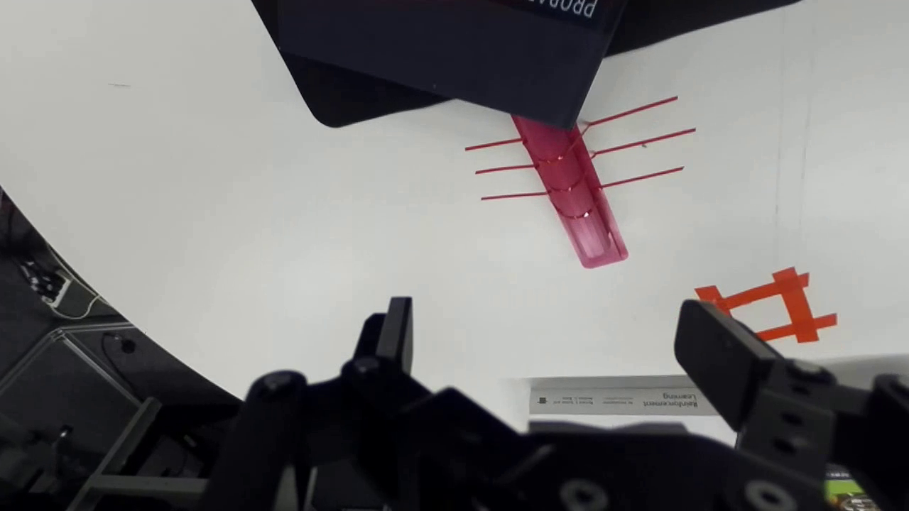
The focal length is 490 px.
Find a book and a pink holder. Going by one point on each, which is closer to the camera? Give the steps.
Book: at (440, 53), depth ≈ 31.4 cm
Pink holder: at (567, 191), depth ≈ 39.9 cm
Comparison: 31.4 < 39.9
Answer: book
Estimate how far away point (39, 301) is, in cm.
203.9
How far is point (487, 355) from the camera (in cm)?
60.8
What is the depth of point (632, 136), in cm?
38.7
